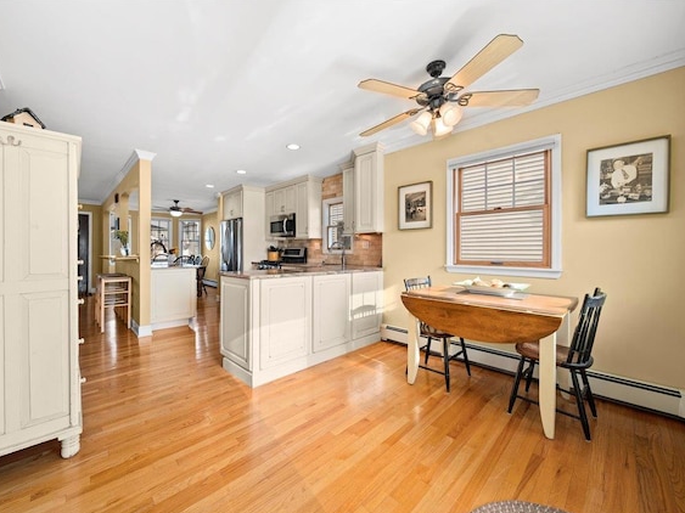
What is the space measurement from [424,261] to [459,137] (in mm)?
1339

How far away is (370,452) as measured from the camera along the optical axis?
1.67m

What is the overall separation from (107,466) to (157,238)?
28.6 feet

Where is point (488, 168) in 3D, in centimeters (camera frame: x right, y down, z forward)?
(141, -86, 292)

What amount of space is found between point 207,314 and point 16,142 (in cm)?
416

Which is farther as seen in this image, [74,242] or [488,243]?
[488,243]

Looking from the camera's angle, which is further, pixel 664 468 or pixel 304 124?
pixel 304 124

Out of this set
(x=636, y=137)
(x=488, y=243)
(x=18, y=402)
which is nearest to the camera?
(x=18, y=402)

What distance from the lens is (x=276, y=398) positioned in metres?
2.25

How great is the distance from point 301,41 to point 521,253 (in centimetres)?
246

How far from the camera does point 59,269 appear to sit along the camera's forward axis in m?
1.49

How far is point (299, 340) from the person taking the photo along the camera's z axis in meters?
2.77

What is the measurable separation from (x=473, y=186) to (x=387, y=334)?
195cm

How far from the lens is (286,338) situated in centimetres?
266

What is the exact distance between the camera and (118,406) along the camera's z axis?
208 cm

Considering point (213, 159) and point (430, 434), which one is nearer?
point (430, 434)

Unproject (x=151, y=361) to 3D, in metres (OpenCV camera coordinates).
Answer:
(-1.93, 1.06, 2.93)

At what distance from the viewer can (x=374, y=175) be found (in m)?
3.67

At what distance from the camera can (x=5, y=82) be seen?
211 cm

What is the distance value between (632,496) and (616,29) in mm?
2486

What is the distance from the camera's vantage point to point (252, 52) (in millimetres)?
1872

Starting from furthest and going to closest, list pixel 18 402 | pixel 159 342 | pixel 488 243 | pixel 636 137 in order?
1. pixel 159 342
2. pixel 488 243
3. pixel 636 137
4. pixel 18 402

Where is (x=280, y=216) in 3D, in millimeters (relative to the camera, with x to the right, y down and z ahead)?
(-1141, -720, 5358)
